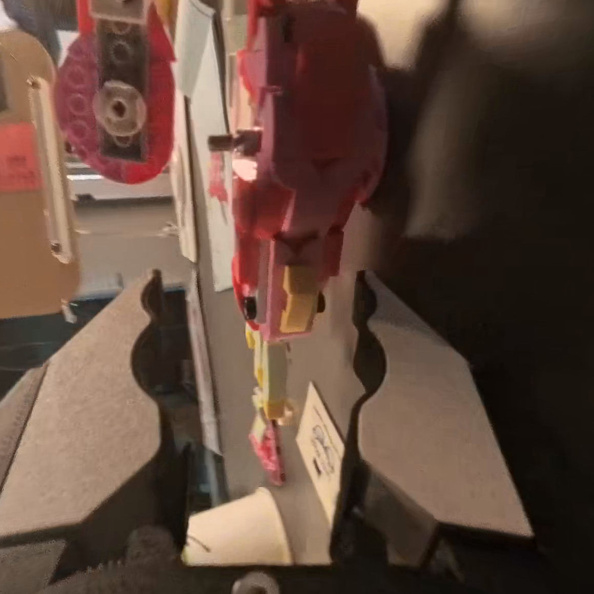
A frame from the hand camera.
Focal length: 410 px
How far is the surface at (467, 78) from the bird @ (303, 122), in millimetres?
about 40 mm
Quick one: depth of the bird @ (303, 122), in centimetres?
about 11.2 cm
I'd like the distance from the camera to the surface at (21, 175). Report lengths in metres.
about 0.489 m
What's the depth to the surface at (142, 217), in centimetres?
about 422.5 cm
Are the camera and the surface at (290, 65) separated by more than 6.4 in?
no
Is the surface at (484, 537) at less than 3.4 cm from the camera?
no
